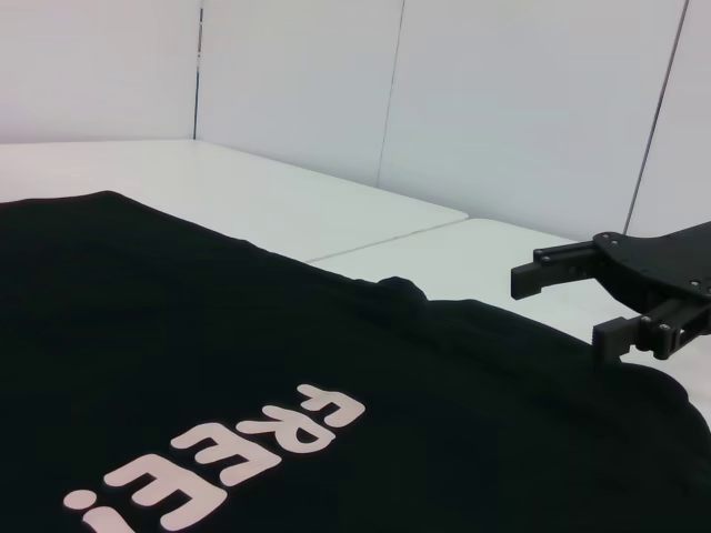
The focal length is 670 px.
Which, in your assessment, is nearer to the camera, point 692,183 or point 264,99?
point 692,183

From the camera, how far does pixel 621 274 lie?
1.319ft

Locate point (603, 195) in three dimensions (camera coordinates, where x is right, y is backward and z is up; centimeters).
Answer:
(31.1, -82.9, 9.0)

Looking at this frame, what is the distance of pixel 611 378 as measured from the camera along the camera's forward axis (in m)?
0.444

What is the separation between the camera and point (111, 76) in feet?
3.352

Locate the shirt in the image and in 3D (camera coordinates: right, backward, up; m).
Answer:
(277, 378), at (-0.042, -0.405, -0.065)

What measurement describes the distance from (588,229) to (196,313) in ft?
1.809

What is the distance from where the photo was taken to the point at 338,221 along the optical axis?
793mm

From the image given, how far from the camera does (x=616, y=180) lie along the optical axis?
81.8 centimetres

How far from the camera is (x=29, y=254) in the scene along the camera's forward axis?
554 mm

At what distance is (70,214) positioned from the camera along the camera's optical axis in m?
0.670

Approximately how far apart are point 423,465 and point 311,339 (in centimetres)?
14.7

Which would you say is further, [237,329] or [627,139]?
[627,139]

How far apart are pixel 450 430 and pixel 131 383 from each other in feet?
0.587

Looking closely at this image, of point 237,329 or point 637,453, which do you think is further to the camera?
point 237,329

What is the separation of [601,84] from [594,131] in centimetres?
5.4

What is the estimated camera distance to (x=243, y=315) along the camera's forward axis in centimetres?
48.7

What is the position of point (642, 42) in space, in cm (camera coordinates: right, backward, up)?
(33.3, -77.3, 25.7)
